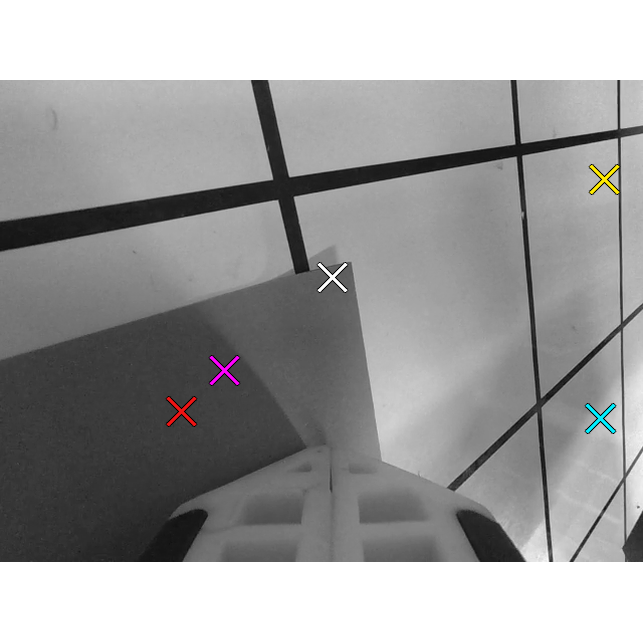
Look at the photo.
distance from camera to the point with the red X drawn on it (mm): 72
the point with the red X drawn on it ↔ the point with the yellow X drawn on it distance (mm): 214
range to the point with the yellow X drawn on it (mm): 186
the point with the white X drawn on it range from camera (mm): 90
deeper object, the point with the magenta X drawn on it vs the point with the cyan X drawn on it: point with the cyan X drawn on it
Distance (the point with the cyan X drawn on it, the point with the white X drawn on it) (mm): 199
